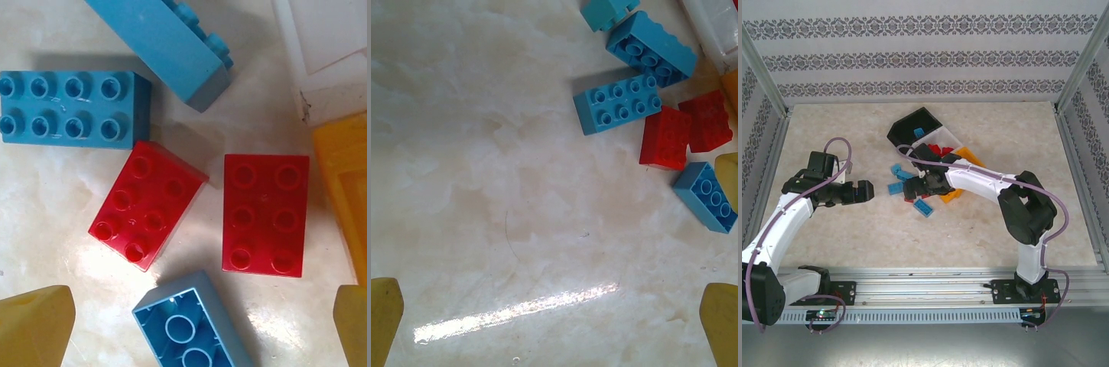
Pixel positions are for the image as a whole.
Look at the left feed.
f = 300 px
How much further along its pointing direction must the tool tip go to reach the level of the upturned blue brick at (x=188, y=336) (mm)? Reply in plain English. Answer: The approach-axis offset between the TCP and the upturned blue brick at (x=188, y=336) is 18 mm.
